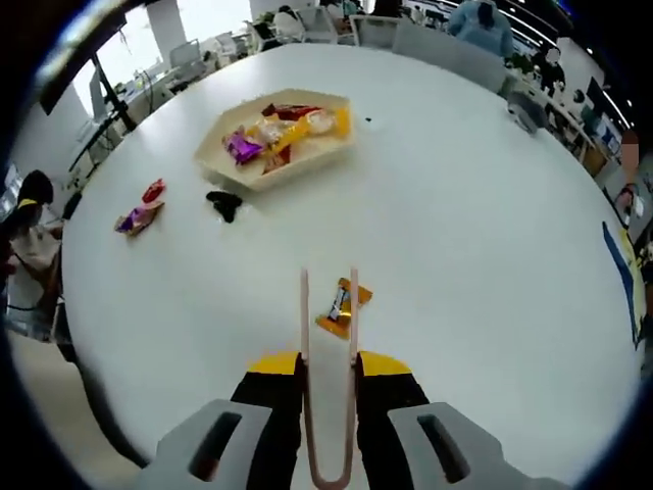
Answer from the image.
Determine whether pixel 430,343 is positioned farther from the camera than the table at 490,214. (Y/N)
Answer: N.
Estimate how far from the lens pixel 408,209 is. Tell me briefly.
Answer: About 199 mm.
For this image, is the camera closer to pixel 207,168 or not, when compared with pixel 367,290? (Y/N)
Answer: N.
